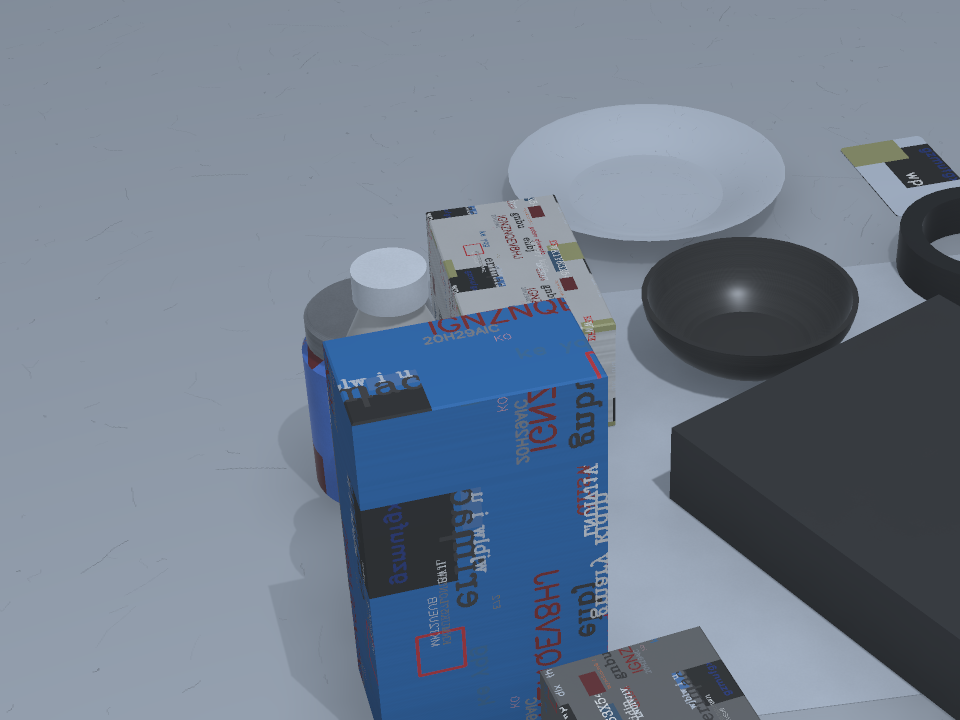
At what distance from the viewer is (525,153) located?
110.2cm

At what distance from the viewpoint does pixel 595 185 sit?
43.19 inches

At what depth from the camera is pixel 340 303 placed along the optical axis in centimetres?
83.0

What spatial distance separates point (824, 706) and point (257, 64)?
68.4 centimetres

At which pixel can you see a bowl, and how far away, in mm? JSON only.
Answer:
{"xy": [748, 305], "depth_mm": 981}

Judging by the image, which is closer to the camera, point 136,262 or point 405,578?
point 405,578

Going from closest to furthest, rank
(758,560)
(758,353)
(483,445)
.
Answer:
1. (483,445)
2. (758,560)
3. (758,353)

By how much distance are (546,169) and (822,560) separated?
396 mm

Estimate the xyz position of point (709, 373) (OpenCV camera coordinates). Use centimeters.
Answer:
(11.7, 0.7, 92.2)

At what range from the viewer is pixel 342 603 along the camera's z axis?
0.81 m

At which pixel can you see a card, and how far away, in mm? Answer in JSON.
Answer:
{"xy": [901, 170], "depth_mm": 1103}

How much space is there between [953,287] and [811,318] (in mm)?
80

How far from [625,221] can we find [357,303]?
1.259 feet

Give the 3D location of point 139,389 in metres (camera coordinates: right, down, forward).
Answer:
(-0.179, 0.015, 0.952)

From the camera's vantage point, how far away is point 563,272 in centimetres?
91.1

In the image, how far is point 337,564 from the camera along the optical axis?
834 millimetres

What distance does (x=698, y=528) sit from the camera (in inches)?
33.21

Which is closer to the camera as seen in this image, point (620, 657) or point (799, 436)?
point (620, 657)

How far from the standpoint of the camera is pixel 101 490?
0.89 metres
